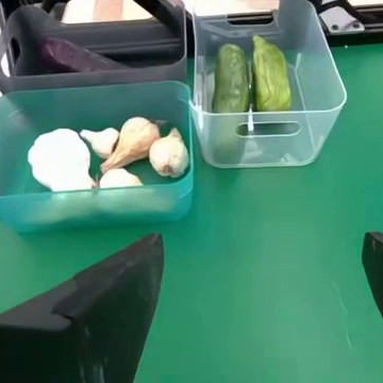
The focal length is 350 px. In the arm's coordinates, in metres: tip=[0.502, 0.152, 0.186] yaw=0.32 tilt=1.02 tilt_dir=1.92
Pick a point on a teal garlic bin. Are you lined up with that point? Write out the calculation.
Teal garlic bin: pixel (76, 159)
Spot straight below the gripper: (253, 370)
Offset right in the image ~ -0.161 m
Offset up in the image ~ 0.172 m
Image right, in the arm's axes = (cos(yaw), sin(yaw)) = (cos(0.32), sin(0.32)) = (0.949, 0.315)
Image up, in the arm's axes = (-sin(yaw), cos(yaw)) = (-0.315, 0.949)
Move = offset right * image right + offset up * image up = -0.161 * (0.949, 0.315) + 0.172 * (-0.315, 0.949) = (-0.207, 0.113) m
Target = tip + move = (0.502, 0.152) + (-0.207, 0.113) = (0.295, 0.265) m
Length of the move = sqrt((-0.207)**2 + 0.113**2) = 0.236 m
Lined up (within 0.02 m)? 0.236 >= 0.02, so no
